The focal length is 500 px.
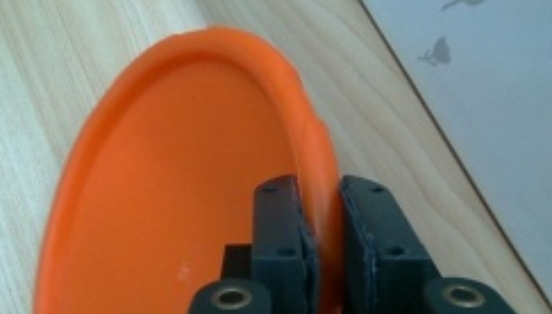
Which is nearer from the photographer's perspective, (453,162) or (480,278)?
(480,278)

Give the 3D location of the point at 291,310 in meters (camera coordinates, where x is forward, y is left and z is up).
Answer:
(0.077, -0.003, -0.024)

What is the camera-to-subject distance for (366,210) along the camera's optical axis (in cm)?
9.1

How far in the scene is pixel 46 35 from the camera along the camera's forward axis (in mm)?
242

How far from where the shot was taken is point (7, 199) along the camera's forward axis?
20.8cm

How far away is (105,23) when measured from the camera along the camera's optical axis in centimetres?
24.8

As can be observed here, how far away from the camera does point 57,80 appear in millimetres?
233

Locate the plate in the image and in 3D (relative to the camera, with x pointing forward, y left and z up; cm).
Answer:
(162, 217), at (17.7, 4.1, -2.2)

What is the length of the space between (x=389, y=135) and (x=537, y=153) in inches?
2.77

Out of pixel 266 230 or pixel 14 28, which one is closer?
pixel 266 230

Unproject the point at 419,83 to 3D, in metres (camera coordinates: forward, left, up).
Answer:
(0.241, -0.070, 0.036)

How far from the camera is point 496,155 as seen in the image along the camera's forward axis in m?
0.208

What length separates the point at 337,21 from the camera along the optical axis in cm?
26.5

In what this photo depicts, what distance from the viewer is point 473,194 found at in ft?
0.764

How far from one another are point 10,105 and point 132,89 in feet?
0.248

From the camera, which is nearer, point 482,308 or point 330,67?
point 482,308

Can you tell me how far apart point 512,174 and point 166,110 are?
14.1cm
